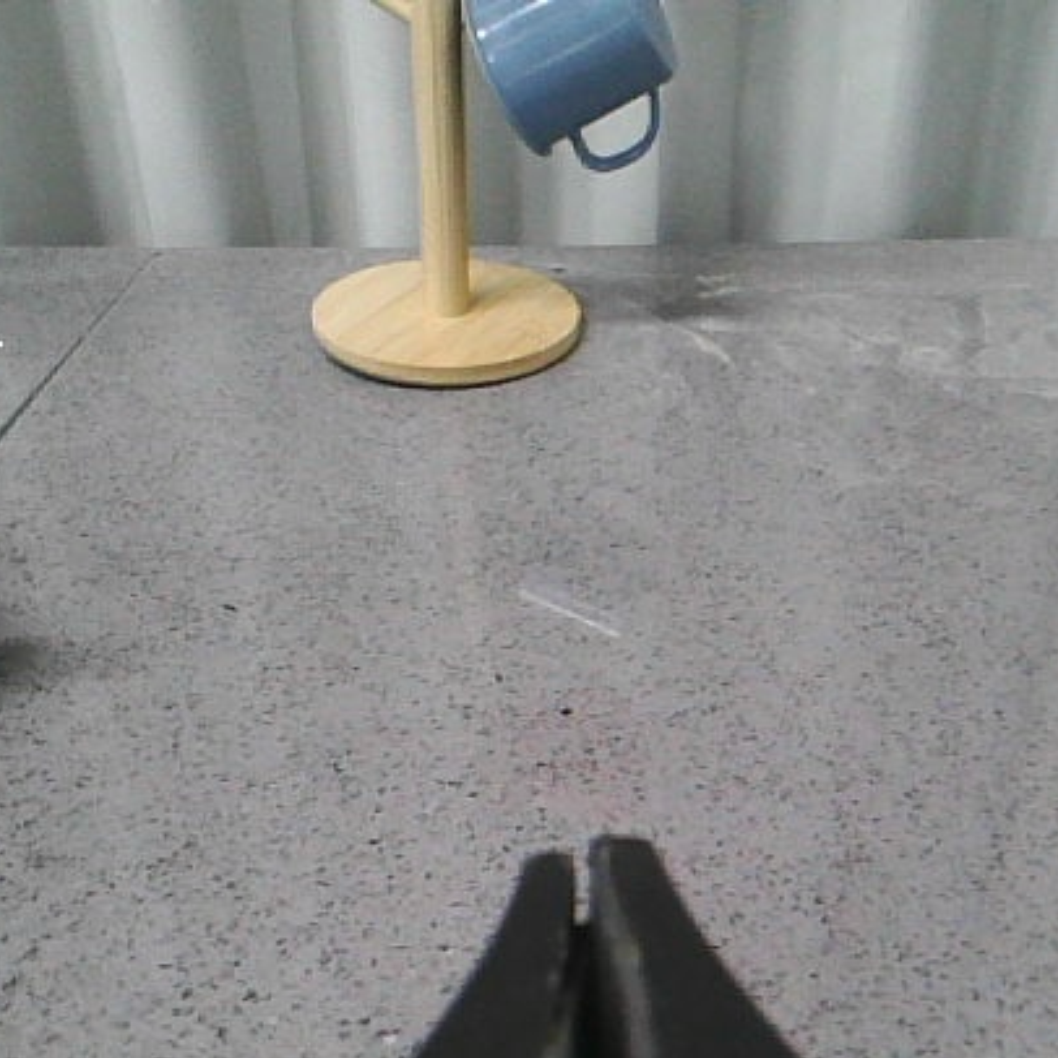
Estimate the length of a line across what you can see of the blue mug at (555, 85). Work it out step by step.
Physical size ≈ 7.1 cm
Edges: (493, 85), (660, 85)
Size in the image = 660 - 493 = 167 px
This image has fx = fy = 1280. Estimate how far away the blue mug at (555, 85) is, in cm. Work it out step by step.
Distance = focal length × physical size / size in the image = 1280 × 7.1 / 167 = 54.4 cm
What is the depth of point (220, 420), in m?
0.541
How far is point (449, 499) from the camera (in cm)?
48.6
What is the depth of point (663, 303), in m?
0.653
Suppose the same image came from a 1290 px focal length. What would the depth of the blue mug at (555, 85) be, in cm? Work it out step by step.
Distance = focal length × physical size / size in the image = 1290 × 7.1 / 167 = 54.8 cm
